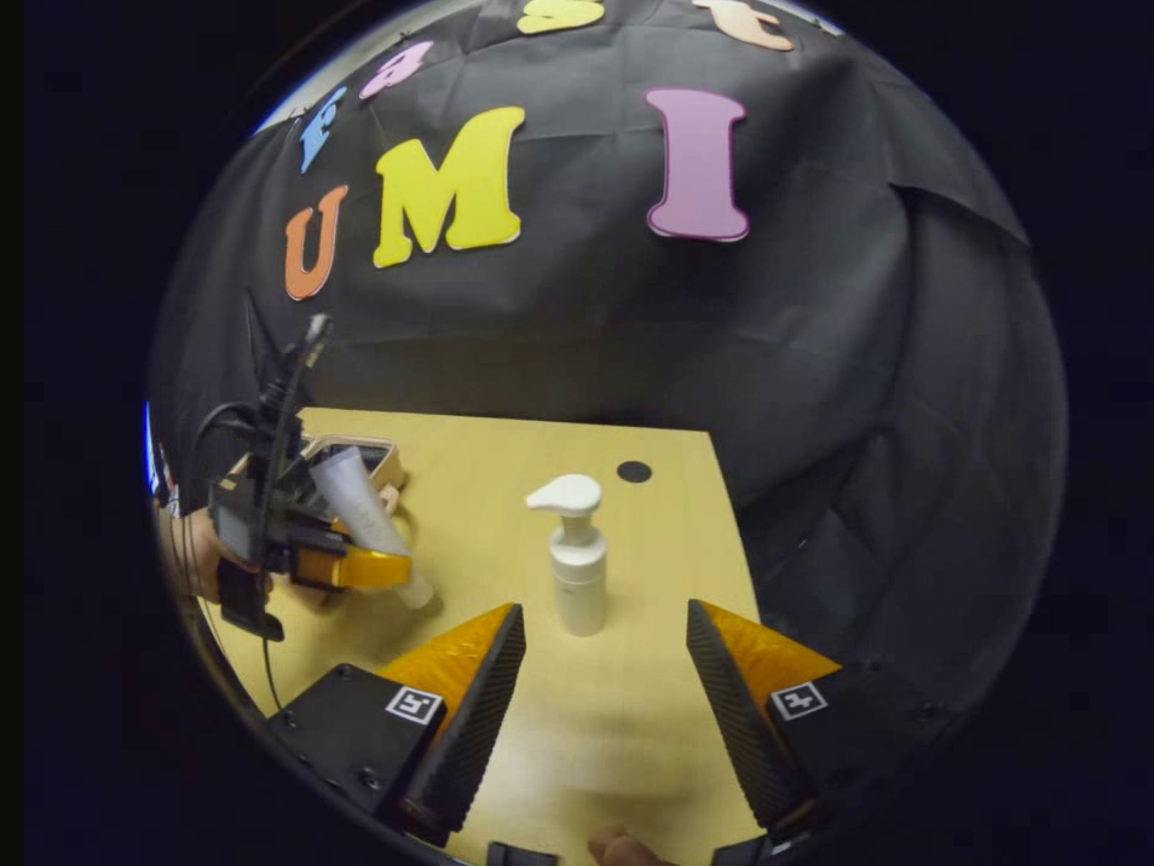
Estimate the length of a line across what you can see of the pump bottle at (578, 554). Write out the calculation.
True size ≈ 4.6 cm
Edges: (551, 563), (608, 546)
Size in pixels = √((608 - 551)² + (563 - 546)²) = 59 px
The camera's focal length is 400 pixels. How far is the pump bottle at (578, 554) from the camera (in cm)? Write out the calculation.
Distance = focal length × true size / size in pixels = 400 × 4.6 / 59 = 31.2 cm
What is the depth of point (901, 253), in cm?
47.7
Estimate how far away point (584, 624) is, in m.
0.36
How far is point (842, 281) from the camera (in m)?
0.54
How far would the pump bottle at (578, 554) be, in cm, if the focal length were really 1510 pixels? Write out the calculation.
Distance = focal length × true size / size in pixels = 1510 × 4.6 / 59 = 117.7 cm
